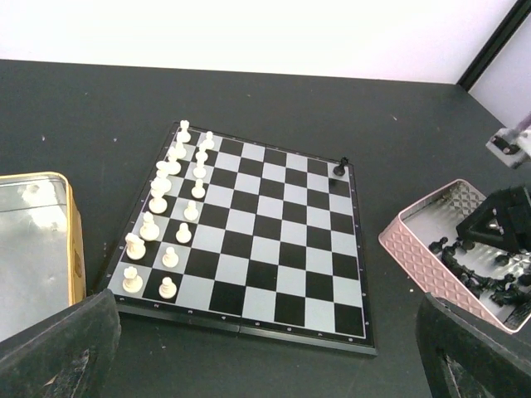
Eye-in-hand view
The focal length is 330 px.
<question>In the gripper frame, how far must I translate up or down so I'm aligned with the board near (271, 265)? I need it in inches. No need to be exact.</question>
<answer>Down 6 in.</answer>
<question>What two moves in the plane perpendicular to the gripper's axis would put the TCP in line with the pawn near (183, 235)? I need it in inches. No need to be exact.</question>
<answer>Left 4 in / down 4 in.</answer>
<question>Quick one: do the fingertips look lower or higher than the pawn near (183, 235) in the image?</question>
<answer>Lower.</answer>
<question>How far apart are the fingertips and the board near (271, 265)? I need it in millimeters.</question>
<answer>262 mm.</answer>
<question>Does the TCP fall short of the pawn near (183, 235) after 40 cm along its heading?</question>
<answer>No.</answer>
